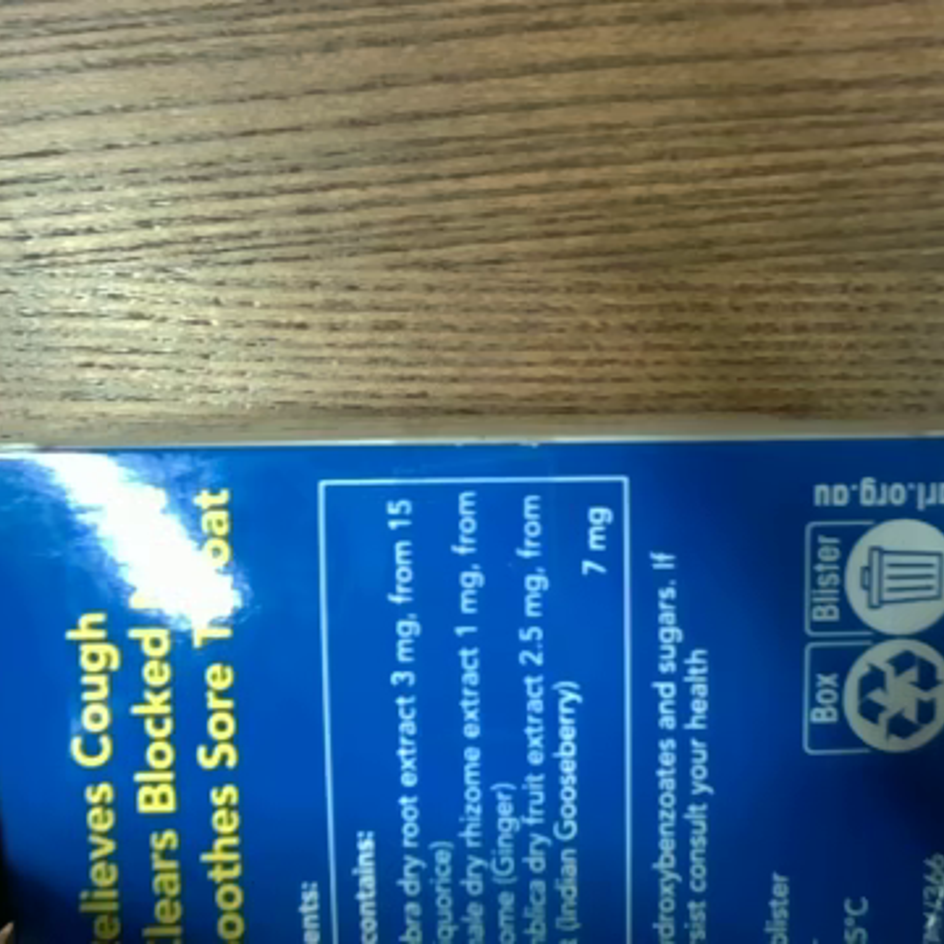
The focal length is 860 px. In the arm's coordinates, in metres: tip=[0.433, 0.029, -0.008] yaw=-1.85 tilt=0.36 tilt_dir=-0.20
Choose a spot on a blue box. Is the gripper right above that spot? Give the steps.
Blue box: pixel (531, 685)
Spot straight below the gripper: (520, 775)
Gap right in the picture ≈ 0.001 m
Gap up in the picture ≈ 0.020 m
Picture right, in the arm's axes = (cos(yaw), sin(yaw)) = (cos(-1.85), sin(-1.85)) = (-0.276, -0.961)
Picture up, in the arm's axes = (-sin(yaw), cos(yaw)) = (0.961, -0.276)
Move = gap right × picture right + gap up × picture up = 0.001 × (-0.276, -0.961) + 0.020 × (0.961, -0.276) = (0.019, -0.006) m
New position = tip + move = (0.433, 0.029) + (0.019, -0.006) = (0.452, 0.023) m
Length of the move = √(0.019² + (-0.006)²) = 0.01992 m
Lined up (within 0.02 m)? 0.01992 < 0.02, so yes
